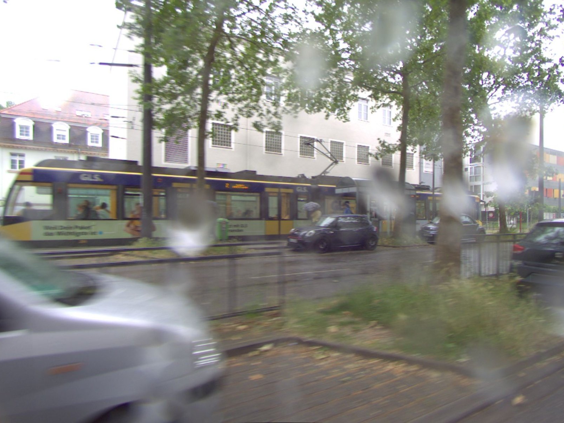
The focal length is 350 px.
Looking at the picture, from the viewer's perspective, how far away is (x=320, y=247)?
12.8 meters

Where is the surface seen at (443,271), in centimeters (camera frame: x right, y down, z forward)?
(228, 80, 486)

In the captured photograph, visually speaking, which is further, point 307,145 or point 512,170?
point 307,145

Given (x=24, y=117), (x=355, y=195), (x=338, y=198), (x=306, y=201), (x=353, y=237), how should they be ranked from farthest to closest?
(x=24, y=117) → (x=338, y=198) → (x=355, y=195) → (x=306, y=201) → (x=353, y=237)

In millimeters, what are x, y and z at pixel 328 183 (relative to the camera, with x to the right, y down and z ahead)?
(2479, -1418, 18223)

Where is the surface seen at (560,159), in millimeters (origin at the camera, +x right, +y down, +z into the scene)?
(49419, -8897, 61319)

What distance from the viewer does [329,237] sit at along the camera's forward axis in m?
13.0

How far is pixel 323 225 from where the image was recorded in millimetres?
13002

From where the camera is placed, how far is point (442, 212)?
493 centimetres

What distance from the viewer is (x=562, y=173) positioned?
61.9m

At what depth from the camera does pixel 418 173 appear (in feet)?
112

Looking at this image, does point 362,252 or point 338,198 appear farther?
point 338,198

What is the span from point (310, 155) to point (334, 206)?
9.74 m

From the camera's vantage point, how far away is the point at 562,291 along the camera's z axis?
5.23 meters

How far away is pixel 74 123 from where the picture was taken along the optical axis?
44785 millimetres

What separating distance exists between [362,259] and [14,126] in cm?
4672

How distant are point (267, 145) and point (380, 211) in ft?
36.5

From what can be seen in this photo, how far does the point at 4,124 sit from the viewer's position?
40.7m

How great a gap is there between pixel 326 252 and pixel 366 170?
64.6 feet

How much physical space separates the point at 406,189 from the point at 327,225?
7.15 meters

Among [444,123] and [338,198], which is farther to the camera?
[338,198]

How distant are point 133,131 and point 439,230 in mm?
19670

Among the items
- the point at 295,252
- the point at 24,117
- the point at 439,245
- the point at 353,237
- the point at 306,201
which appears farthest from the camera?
the point at 24,117
